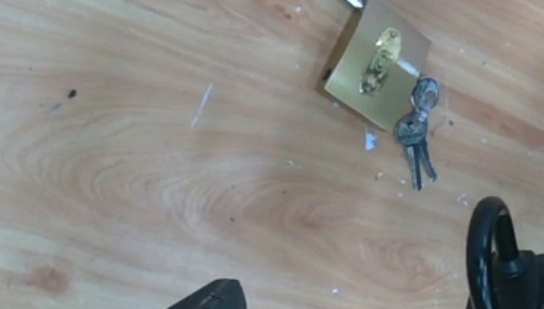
the surface at <473, 138> camera distance (mm)	376
the surface at <313, 245> to the surface at <170, 101> dist (mm)	104
the surface at <266, 119> camera distance (mm)	328
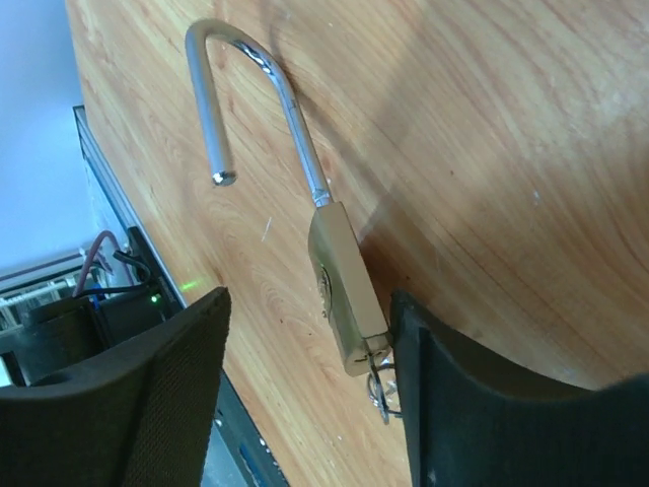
the surface at <163, 425> camera distance (mm)	86
the surface at <610, 28> to the surface at <270, 194> dist (mm)	159
the surface at <638, 44> camera distance (mm)	81
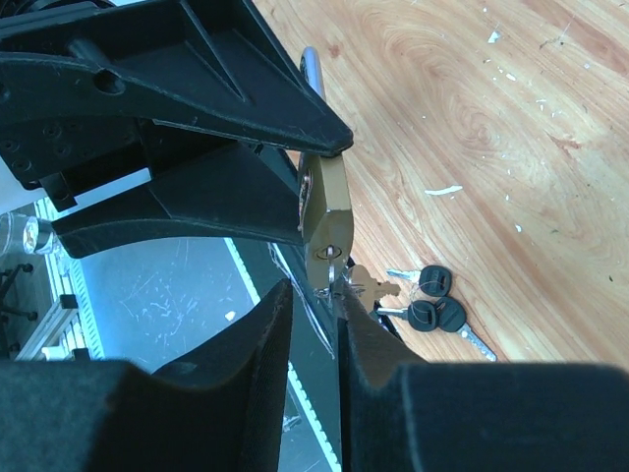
the surface at <155, 446> camera distance (mm)	43
the surface at <338, 202> to the surface at <125, 333> dist (mm)	620
the surface at <125, 333> camera distance (mm)	659
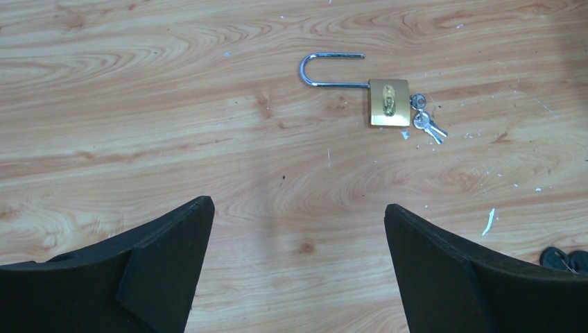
the surface at <196, 223> camera distance (mm)	126
the surface at <210, 204> to the surface at <356, 106> dist (mm)	252
the surface at <66, 125> camera distance (mm)	345
